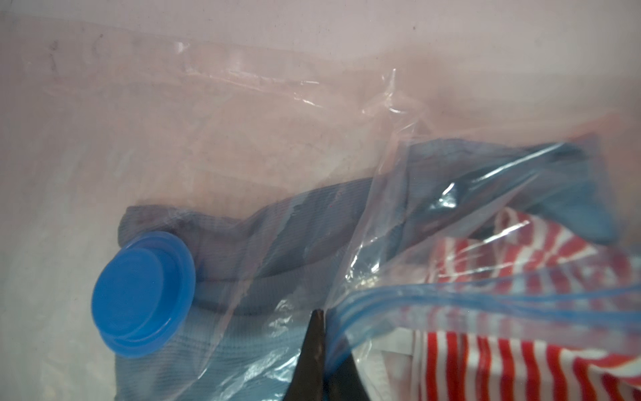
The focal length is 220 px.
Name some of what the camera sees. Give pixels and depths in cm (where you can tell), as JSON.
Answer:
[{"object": "round blue valve cap", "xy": [141, 295], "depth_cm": 10.2}, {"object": "light-blue zip strip", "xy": [485, 298]}]

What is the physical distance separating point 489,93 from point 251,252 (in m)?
0.18

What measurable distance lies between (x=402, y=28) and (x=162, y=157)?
0.17 metres

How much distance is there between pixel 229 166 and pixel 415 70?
0.426ft

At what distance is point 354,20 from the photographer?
0.14m

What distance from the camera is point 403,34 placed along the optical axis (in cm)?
14.4

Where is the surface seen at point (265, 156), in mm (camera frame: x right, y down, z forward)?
(-34, -23, 138)

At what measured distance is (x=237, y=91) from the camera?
13.8 centimetres

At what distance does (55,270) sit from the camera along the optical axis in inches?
5.19

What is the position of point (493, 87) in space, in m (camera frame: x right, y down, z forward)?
(0.111, -0.066, 0.144)

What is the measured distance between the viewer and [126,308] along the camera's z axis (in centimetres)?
10.1

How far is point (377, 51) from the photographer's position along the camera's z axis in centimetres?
14.3

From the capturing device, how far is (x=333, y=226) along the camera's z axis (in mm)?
133

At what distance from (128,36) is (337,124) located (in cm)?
13.9

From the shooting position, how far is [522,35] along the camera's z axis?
0.15m
